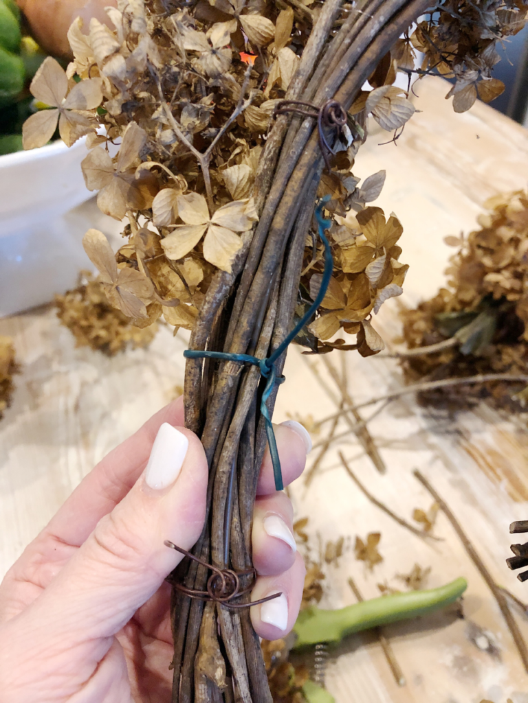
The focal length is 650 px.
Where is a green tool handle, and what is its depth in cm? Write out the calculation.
Position in the image: (372, 613)
Endpoints: (295, 633), (467, 586)
Span in the image = √((467 − 295)² + (633 − 586)²) = 178 px
Real span ≈ 8.4 cm
Distance from the camera = focal length × real span ÷ span in the image = 650 × 8.4 ÷ 178 = 30.7 cm
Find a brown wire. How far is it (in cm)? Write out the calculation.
Position in the image: (218, 583)
Endpoints: (165, 545), (277, 596)
Span in the image = √((277 − 165)² + (596 − 545)²) = 123 px
Real span ≈ 3.9 cm
Distance from the camera = focal length × real span ÷ span in the image = 650 × 3.9 ÷ 123 = 20.6 cm
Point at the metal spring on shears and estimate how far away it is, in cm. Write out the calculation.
Position in the image: (320, 664)
Endpoints: (319, 685), (322, 642)
Span in the image = √((322 − 319)² + (685 − 642)²) = 43 px
Real span ≈ 2.0 cm
Distance from the camera = focal length × real span ÷ span in the image = 650 × 2.0 ÷ 43 = 30.2 cm
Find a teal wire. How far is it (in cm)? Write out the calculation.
Position in the image: (280, 349)
Endpoints: (276, 489), (328, 196)
Span in the image = √((328 − 276)² + (489 − 196)²) = 298 px
Real span ≈ 8.7 cm
Distance from the camera = focal length × real span ÷ span in the image = 650 × 8.7 ÷ 298 = 19.0 cm
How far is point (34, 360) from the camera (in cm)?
40.0
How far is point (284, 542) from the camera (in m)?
0.228
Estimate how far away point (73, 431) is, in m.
0.375
